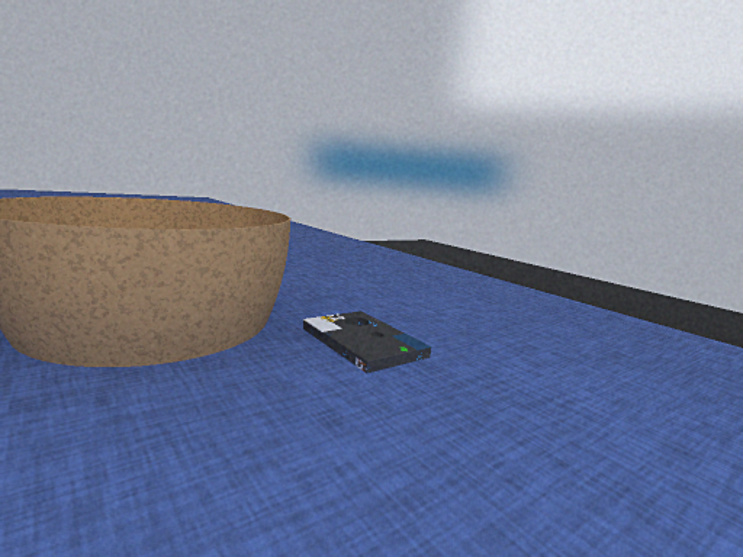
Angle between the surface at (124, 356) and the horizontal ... 70°
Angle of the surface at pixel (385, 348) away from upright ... 89°
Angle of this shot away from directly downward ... 77°
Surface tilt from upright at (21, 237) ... 1°
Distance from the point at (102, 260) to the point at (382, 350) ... 16.1 cm
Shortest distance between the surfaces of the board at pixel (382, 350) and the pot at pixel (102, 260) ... 2.4 cm
